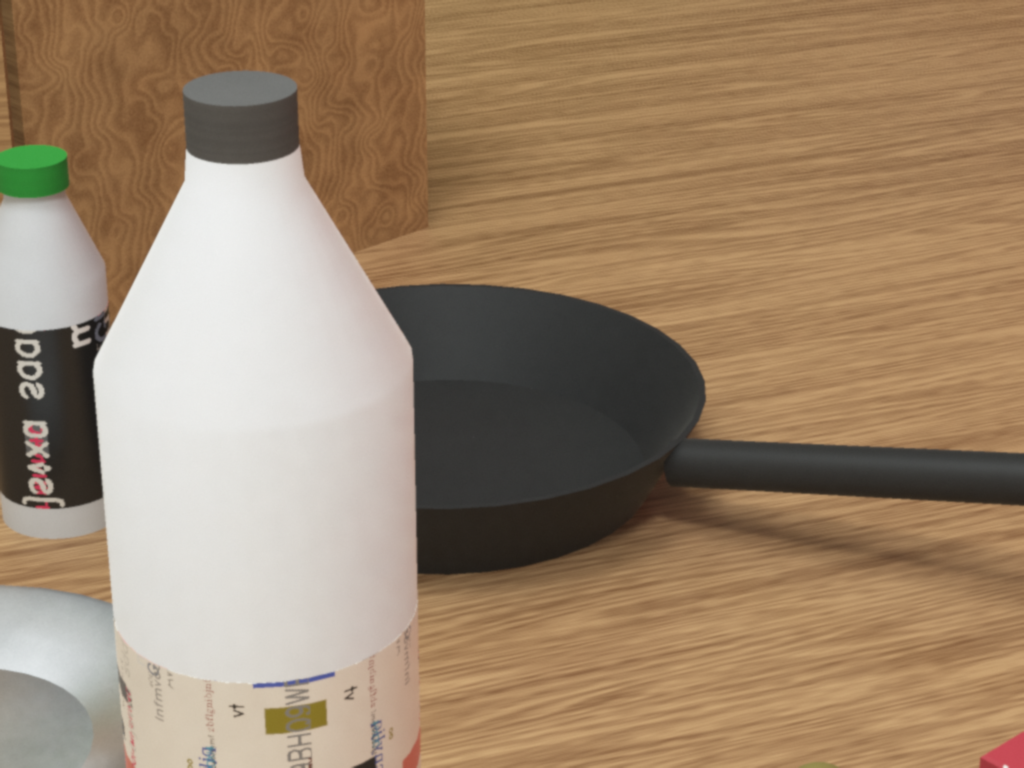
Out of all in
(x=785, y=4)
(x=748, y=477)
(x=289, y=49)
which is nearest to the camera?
(x=748, y=477)

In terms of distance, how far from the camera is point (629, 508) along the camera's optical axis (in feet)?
3.375

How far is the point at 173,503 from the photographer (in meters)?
0.621

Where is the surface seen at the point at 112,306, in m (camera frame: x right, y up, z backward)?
(-0.210, 0.041, -1.227)

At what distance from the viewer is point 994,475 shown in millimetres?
945

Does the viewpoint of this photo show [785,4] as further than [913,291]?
Yes

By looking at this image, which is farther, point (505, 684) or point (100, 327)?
point (100, 327)

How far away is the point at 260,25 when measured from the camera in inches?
48.72

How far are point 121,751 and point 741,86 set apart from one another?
87.8 cm

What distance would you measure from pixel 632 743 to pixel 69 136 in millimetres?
471

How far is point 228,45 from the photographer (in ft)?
4.025

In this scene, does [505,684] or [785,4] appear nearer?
[505,684]

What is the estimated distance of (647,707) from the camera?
0.910 meters

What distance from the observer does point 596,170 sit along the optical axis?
1.461m

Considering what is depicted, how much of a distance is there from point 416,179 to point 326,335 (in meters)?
0.746

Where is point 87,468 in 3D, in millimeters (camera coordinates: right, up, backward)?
(-186, -37, -1024)

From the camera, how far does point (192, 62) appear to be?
1.214m

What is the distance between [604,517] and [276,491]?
0.410 m

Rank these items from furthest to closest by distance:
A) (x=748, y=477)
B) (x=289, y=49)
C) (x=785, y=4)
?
(x=785, y=4), (x=289, y=49), (x=748, y=477)

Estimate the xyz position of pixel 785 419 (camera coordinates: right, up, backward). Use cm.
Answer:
(13.4, -1.7, -114.1)

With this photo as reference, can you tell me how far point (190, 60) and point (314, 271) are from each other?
62.2 centimetres

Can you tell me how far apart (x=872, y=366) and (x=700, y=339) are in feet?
0.302

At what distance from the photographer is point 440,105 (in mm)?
1577
